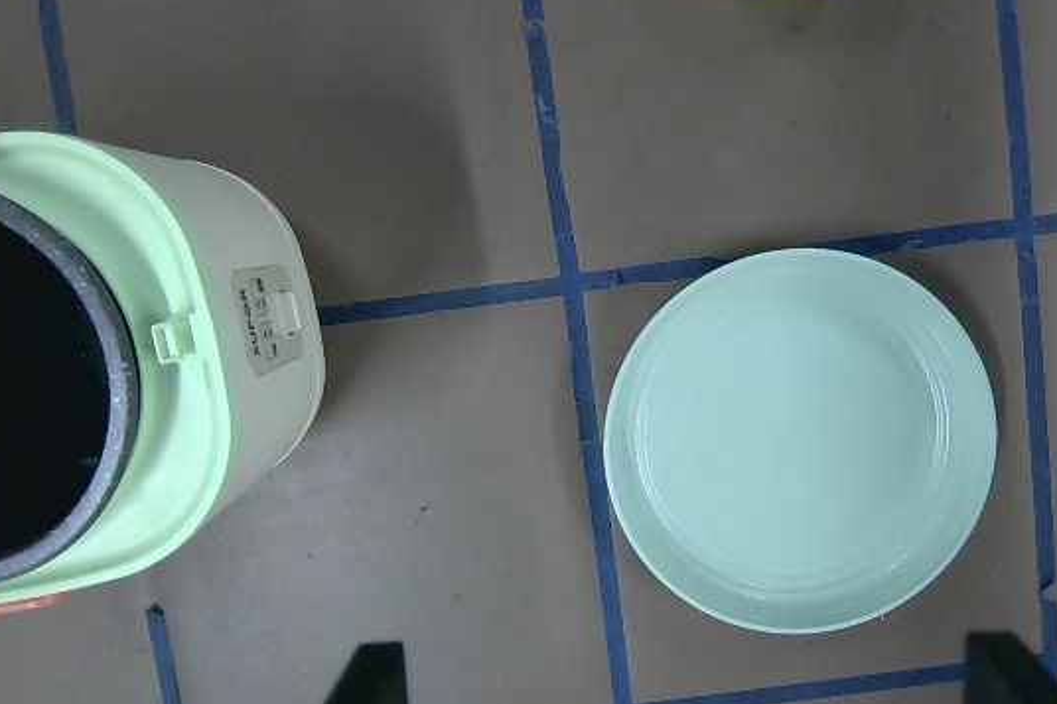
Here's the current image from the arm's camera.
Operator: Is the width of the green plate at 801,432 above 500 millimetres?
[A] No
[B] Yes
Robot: A
